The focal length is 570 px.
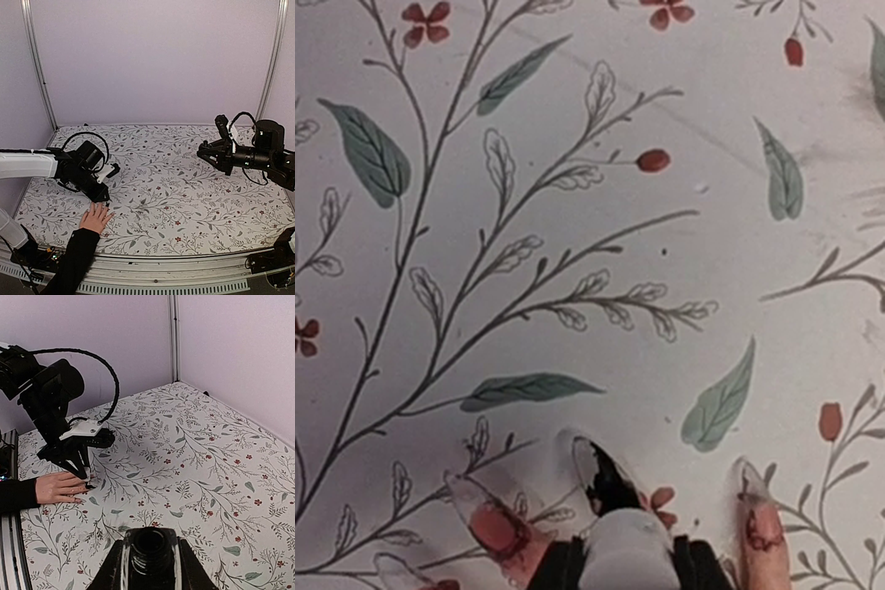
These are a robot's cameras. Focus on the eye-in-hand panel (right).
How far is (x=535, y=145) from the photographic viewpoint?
0.14 m

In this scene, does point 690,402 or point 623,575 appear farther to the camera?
point 690,402

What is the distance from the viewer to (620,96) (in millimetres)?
135

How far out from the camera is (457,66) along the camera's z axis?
0.13 metres

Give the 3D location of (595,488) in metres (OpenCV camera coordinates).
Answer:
(0.001, 0.047, 0.136)

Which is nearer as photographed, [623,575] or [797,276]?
[623,575]

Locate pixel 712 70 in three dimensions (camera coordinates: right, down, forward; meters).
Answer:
(0.031, -0.057, 0.135)

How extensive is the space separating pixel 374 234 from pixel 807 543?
14.5 centimetres

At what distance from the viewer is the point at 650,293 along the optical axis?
140 millimetres

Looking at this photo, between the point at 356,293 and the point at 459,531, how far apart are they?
0.07 meters

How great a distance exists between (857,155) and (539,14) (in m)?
0.09

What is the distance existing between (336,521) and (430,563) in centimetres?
2.9

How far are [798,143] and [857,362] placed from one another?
6.1 cm

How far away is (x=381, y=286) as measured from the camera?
13.7cm

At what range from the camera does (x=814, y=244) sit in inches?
5.51

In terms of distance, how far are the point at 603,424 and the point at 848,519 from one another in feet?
0.26

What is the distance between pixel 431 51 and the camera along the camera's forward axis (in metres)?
0.13

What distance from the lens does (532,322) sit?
0.14 meters

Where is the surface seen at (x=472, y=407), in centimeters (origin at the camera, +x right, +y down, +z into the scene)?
(-3.0, 2.8, 14.1)

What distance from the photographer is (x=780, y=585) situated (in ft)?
0.45
